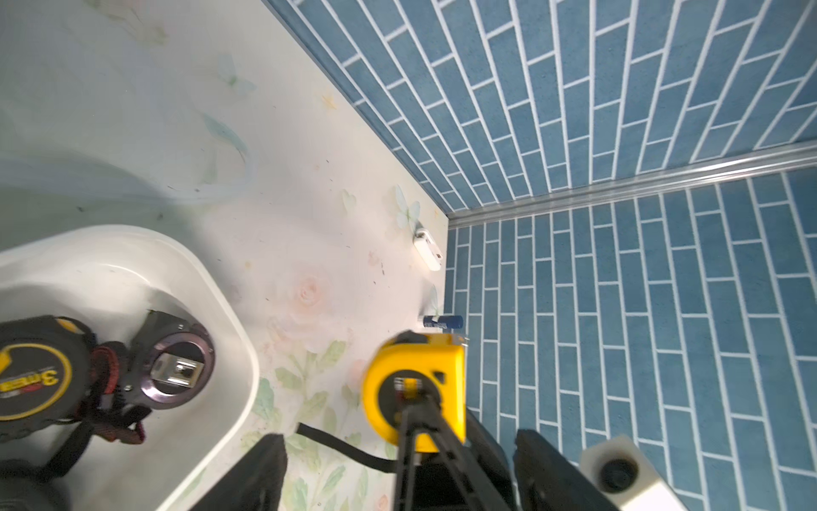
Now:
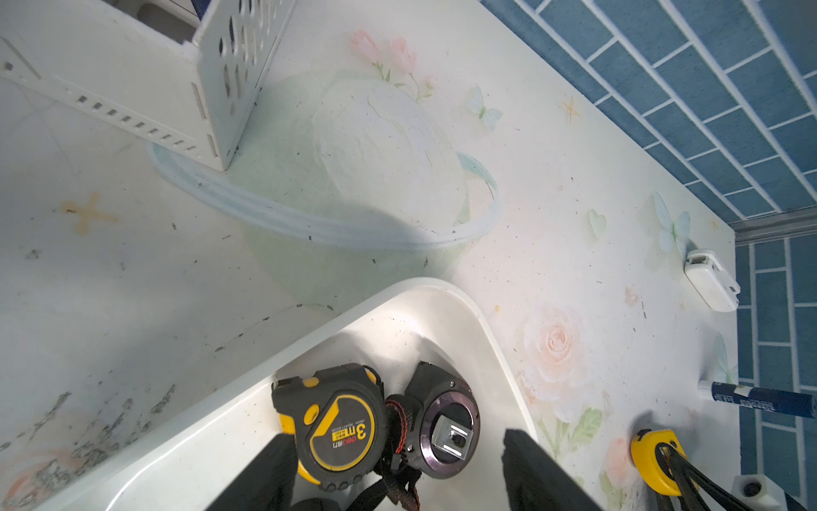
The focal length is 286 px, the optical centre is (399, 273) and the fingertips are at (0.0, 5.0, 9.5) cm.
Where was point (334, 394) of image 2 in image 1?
[2, 344]
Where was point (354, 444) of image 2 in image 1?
[39, 391]
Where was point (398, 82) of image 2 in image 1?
[115, 14]
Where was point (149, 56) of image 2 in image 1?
out of view
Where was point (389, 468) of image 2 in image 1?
[98, 408]
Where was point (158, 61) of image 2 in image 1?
out of view
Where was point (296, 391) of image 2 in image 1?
out of view
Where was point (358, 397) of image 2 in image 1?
[43, 345]
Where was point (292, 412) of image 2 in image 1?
out of view
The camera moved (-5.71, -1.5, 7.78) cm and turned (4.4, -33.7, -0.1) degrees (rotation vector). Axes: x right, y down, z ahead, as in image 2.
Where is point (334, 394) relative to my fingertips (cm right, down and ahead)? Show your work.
Match in image 1: (2, 344)
Lens distortion: small
Corrected for the turn = (2, 344) rotated by (-4.4, 33.7, 0.1) degrees = (289, 336)
Parallax in y = 336 − 394 = -58 px
Pixels from centre = 336 − 273 = 63 px
Depth = (focal length × move down − pixels from centre × move ahead) ÷ parallax = (286 × (-1.5) − 63 × 7.78) ÷ (-58) = (-429 − 490.14) ÷ (-58) = -919.14 ÷ (-58) = 15.8 cm
Right of the camera ≈ -3.6 cm
Down from the camera ≈ 6.2 cm
From the fingertips = (right, down, depth) − fingertips = (-3.6, 6.2, 15.8) − (0.0, 5.0, 9.5) = (-3.6, 1.2, 6.3) cm
Would the fingertips close on that exact spot? no
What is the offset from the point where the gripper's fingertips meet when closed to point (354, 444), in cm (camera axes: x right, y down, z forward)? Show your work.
Match in image 1: (39, 391)
Lens distortion: small
Corrected for the turn = (39, 391) rotated by (-4.4, 33.7, 0.1) degrees = (303, 370)
Parallax in y = 370 − 444 = -74 px
Pixels from centre = 370 − 273 = 97 px
Depth = (focal length × move down − pixels from centre × move ahead) ÷ parallax = (286 × (-1.5) − 97 × 7.78) ÷ (-74) = (-429 − 754.66) ÷ (-74) = -1183.66 ÷ (-74) = 16.0 cm
Right of the camera ≈ -2.5 cm
Down from the camera ≈ 9.0 cm
From the fingertips = (right, down, depth) − fingertips = (-2.5, 9.0, 16.0) − (0.0, 5.0, 9.5) = (-2.5, 4.0, 6.5) cm
Would the fingertips close on that exact spot? no
